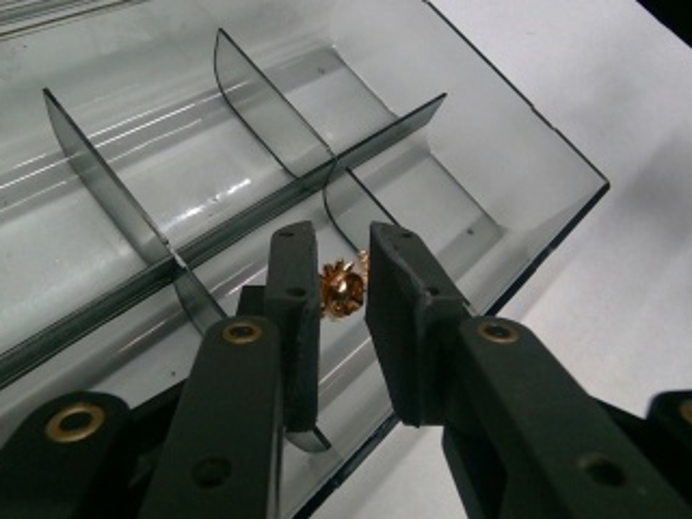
Relative to the camera, is the box seen at column 522, row 141 farther off than the spot at column 589, row 37? -> no
I want to know how far the spot at column 321, row 184 is from the camera. -> 15cm
At what distance from the camera does the spot at column 405, row 275 appear? -> 8cm
What distance is the spot at column 437, row 247 from the camera at? -> 17cm
which is nearer, the spot at column 1, row 375 or the spot at column 461, row 420 -> the spot at column 461, row 420
Depth reading at the spot at column 338, row 81? -> 19cm
